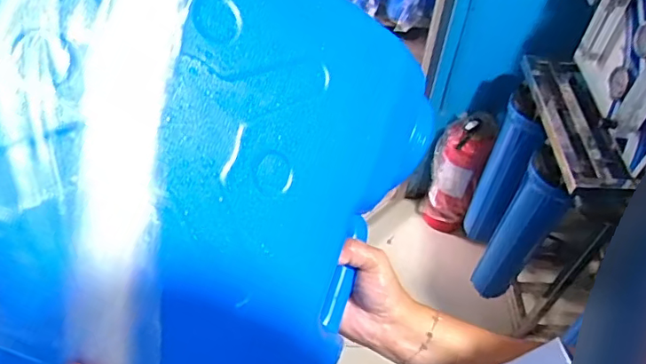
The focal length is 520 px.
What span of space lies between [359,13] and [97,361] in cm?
29.6

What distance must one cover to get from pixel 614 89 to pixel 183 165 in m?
1.031

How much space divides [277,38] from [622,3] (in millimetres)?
946

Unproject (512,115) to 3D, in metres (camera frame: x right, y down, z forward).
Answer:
(0.455, -0.159, 1.254)

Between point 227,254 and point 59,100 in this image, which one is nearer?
point 59,100

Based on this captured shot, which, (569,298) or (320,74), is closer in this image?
(320,74)

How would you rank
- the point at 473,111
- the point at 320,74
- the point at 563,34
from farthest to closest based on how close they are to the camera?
the point at 473,111 > the point at 563,34 > the point at 320,74

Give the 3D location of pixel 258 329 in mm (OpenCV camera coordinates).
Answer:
(-40, 93, 328)

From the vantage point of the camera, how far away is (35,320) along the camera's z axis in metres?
0.266

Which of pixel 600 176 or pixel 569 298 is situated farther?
pixel 569 298

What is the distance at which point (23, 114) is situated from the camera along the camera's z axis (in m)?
0.255

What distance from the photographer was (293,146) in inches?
13.62

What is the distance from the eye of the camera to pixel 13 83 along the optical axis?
252 mm

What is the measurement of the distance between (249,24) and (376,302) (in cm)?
25.7

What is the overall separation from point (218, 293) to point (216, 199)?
5.6cm

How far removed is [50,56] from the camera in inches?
10.28

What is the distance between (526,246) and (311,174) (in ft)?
3.557

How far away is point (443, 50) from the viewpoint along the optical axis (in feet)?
5.121

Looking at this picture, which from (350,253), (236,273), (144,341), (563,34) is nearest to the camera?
(144,341)

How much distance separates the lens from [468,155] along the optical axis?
148.7 centimetres

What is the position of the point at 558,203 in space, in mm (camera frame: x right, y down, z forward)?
(494, 46, 1096)

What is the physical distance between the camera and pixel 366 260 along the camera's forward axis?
45.5 cm

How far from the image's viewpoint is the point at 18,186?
0.840 feet
